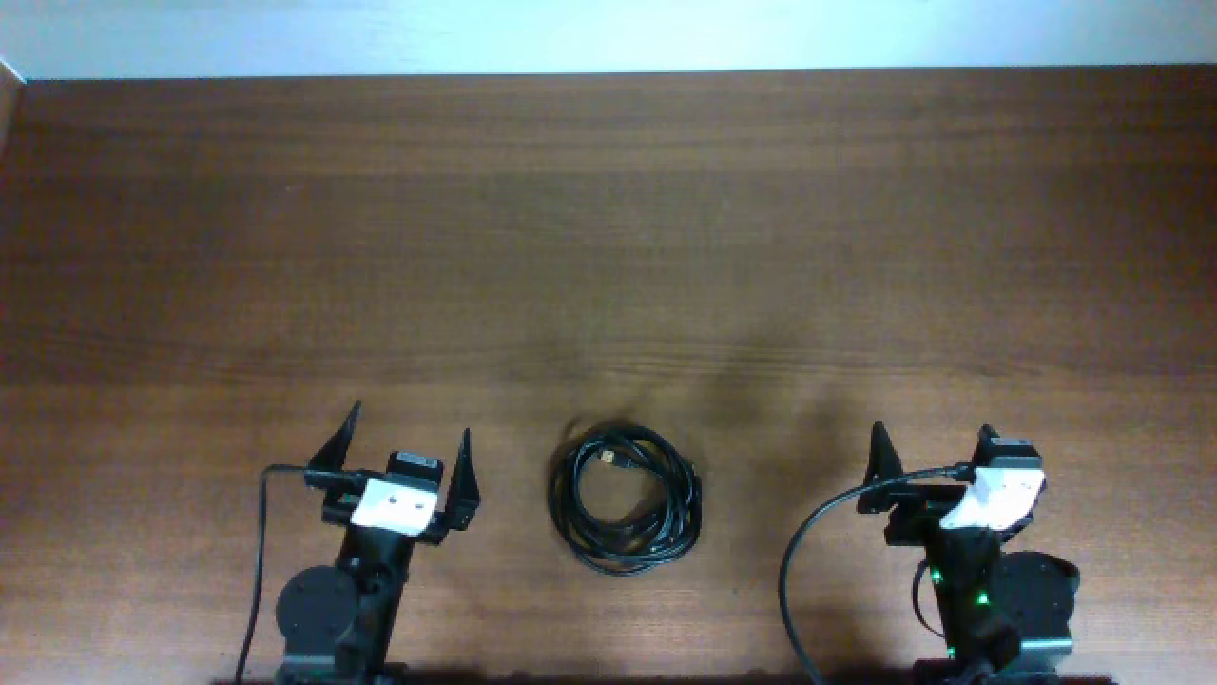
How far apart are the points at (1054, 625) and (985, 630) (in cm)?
5.0
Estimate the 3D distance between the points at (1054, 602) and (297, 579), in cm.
51.6
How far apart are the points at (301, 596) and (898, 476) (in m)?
0.462
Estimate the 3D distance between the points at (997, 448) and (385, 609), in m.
0.527
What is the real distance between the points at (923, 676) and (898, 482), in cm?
16.2
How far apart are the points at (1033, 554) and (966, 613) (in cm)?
6.7
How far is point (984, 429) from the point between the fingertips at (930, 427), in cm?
4.7
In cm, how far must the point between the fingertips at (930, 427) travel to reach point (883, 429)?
5.2
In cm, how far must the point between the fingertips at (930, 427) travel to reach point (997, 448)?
5.6
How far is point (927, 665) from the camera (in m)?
0.708
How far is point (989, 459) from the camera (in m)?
0.765
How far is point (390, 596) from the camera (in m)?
0.682
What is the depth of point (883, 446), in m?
0.733
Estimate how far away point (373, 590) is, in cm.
68.3
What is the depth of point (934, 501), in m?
0.690
